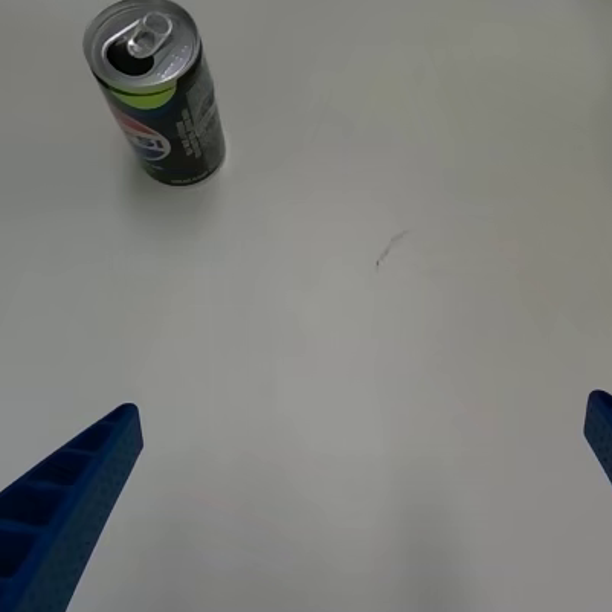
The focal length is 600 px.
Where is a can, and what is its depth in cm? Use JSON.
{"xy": [153, 69], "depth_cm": 26.8}
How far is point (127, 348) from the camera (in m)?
0.317
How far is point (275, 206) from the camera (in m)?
0.358
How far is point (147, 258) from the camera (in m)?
0.336
